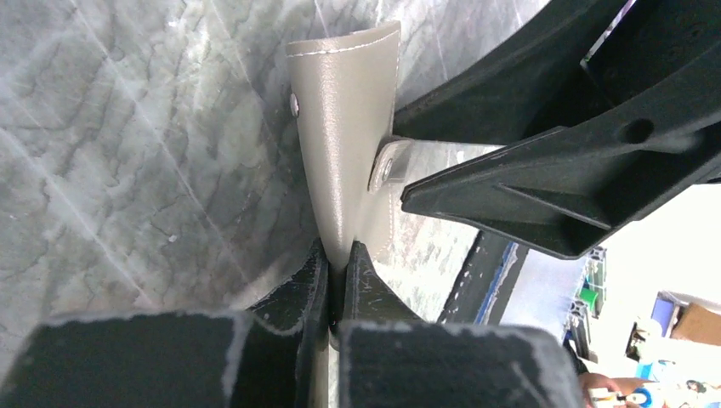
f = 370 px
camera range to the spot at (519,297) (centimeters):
40.2
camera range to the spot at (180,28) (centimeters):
10.6
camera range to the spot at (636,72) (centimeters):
13.9
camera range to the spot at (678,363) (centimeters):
81.6
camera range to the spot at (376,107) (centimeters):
12.4
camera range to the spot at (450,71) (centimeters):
21.4
